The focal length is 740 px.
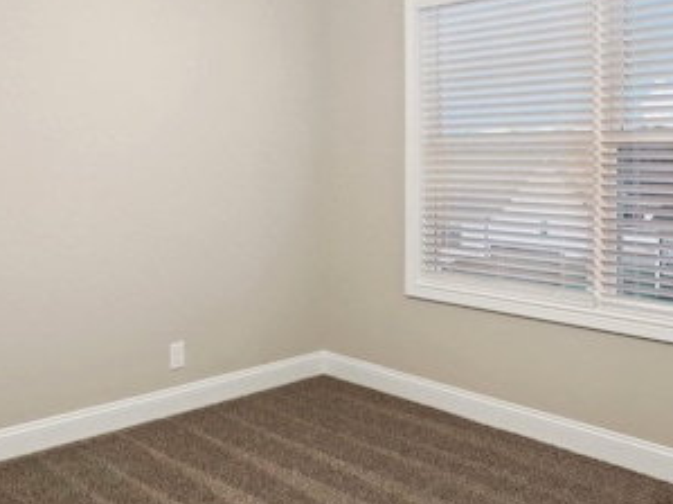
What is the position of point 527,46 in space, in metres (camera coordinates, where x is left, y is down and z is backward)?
(-0.91, -1.00, -3.69)

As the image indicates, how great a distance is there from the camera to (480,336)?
13.0ft

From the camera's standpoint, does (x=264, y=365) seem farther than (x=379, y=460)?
Yes

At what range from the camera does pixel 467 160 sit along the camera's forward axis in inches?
156

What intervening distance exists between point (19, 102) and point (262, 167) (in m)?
1.52

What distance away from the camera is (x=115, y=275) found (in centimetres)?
353

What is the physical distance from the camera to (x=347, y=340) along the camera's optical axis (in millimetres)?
4553

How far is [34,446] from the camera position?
328 cm

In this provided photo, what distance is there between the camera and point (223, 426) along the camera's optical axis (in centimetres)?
374

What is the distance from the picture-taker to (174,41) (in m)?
3.65

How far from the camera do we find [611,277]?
140 inches

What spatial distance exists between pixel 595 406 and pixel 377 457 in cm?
100

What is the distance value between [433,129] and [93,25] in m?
1.87

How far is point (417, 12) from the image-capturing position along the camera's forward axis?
4.00 metres

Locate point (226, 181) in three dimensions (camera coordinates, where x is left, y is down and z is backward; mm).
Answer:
(607, -388, -4001)

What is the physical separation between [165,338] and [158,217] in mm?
631

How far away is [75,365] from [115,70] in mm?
1425

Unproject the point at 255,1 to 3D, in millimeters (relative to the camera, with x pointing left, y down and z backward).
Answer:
(452, -1415, -4029)

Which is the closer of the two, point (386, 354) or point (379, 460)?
point (379, 460)

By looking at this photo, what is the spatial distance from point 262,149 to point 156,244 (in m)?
0.88
